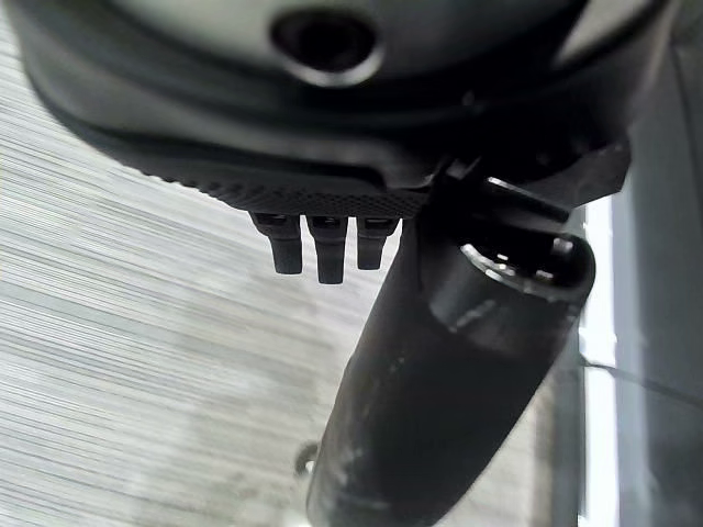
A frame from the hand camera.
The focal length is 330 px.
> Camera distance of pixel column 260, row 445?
about 54.3 cm
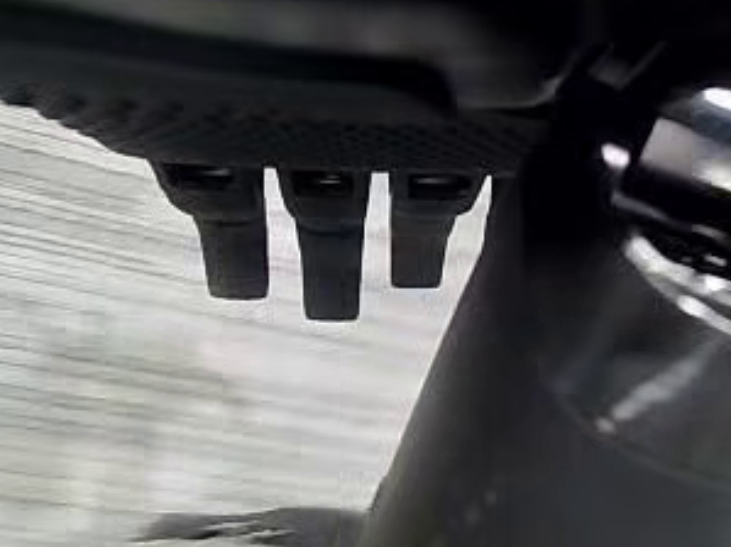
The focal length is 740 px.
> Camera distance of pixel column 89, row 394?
about 56.9 cm
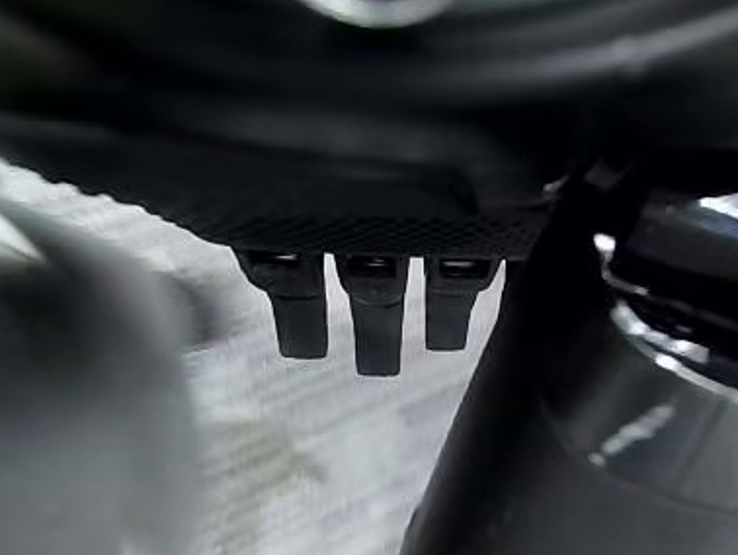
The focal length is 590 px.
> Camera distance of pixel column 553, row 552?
about 5.5 cm
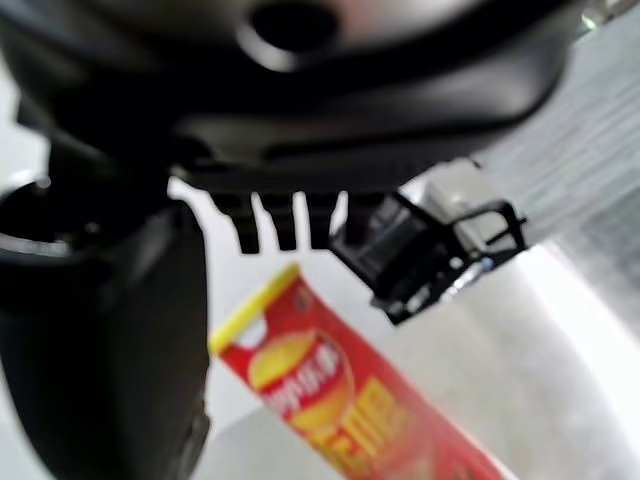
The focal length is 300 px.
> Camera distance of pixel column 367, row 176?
about 6.8 cm
